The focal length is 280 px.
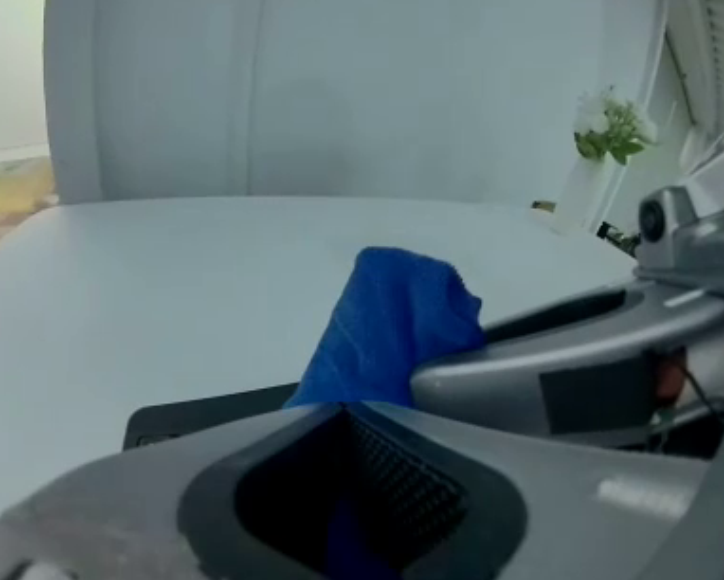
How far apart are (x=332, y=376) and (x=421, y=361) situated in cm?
3.8

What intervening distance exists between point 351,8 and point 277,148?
0.32 m

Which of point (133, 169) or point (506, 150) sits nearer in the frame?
point (133, 169)

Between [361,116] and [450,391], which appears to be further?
[361,116]

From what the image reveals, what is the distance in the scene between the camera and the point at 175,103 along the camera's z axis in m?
0.37

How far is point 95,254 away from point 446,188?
784 millimetres

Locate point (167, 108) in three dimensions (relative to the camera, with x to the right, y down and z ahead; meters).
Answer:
(-0.332, -0.306, 0.365)

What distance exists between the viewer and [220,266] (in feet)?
0.85

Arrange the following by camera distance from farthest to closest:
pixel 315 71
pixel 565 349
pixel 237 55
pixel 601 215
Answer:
pixel 601 215 → pixel 315 71 → pixel 237 55 → pixel 565 349

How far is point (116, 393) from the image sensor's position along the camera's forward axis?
13.3cm

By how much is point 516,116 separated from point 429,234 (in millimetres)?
636

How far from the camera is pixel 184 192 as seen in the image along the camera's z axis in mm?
466

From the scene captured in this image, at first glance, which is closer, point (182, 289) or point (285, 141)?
point (182, 289)

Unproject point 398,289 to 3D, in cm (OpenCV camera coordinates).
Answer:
(1.6, 0.0, 12.0)

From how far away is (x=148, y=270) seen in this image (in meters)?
0.23

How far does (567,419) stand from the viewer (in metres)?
0.07

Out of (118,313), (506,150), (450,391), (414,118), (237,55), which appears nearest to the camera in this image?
(450,391)

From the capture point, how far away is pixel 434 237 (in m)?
0.41

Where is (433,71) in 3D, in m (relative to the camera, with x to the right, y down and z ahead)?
(0.173, -0.492, 0.534)

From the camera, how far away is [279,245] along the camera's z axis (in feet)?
1.03

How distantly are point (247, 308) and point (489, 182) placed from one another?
85.5cm

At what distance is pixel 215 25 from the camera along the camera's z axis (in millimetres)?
317

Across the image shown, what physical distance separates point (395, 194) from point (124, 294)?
0.63m
